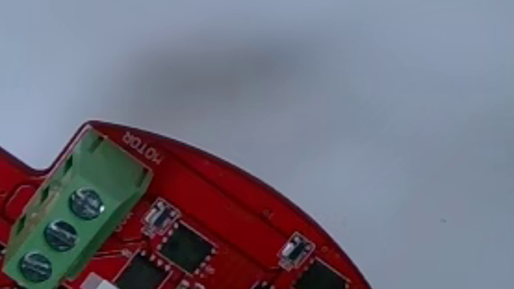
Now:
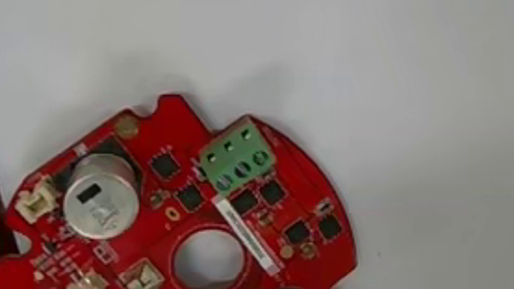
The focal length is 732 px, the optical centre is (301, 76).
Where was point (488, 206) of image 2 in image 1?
out of view
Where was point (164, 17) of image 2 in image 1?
out of view
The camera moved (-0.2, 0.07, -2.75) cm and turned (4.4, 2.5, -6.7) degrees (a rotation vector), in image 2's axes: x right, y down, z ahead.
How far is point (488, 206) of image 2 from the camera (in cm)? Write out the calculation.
Same point in image 1: out of view, so can't triangulate
Depth ≈ 20.4 cm
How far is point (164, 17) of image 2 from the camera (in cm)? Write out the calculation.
Same point in image 1: out of view, so can't triangulate
Depth ≈ 17.7 cm
